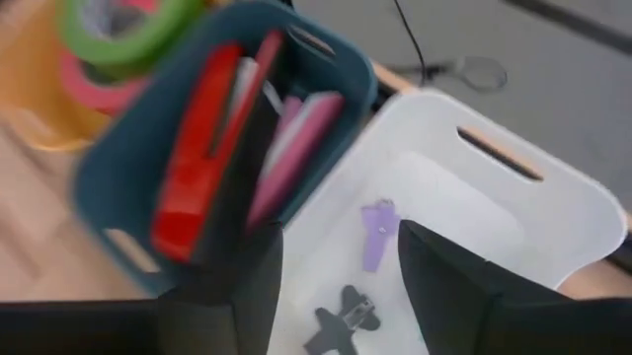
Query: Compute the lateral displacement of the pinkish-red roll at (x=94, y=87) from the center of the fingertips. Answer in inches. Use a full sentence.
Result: Measured sideways from the fingers, the position of the pinkish-red roll at (x=94, y=87) is 8 in to the left.
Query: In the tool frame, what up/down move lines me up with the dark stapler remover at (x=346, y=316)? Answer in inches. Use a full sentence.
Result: The up/down move of the end effector in its own frame that lines it up with the dark stapler remover at (x=346, y=316) is 5 in down.
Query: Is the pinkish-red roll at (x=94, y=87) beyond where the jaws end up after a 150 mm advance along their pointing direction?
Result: yes
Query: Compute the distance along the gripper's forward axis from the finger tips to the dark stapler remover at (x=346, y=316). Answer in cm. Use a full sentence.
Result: The remaining forward travel before the fingers are even with the dark stapler remover at (x=346, y=316) is 9 cm.
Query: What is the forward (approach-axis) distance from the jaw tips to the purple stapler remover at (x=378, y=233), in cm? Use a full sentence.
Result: Depth-wise, along the approach, the purple stapler remover at (x=378, y=233) lies in front of the fingers by 12 cm.
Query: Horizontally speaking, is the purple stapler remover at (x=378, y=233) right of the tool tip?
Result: yes
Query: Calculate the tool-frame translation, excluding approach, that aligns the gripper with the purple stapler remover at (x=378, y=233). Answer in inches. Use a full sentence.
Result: The sideways and vertical offset from the gripper's axis to the purple stapler remover at (x=378, y=233) is 2 in to the right and 3 in down.
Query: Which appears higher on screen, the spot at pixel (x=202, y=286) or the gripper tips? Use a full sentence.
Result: In the picture, the gripper tips appear higher than the spot at pixel (x=202, y=286).
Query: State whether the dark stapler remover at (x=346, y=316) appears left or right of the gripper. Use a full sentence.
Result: With respect to the fingers, the dark stapler remover at (x=346, y=316) is located on the right.
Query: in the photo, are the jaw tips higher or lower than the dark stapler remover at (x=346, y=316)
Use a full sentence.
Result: In the photo, the jaw tips appear higher than the dark stapler remover at (x=346, y=316).
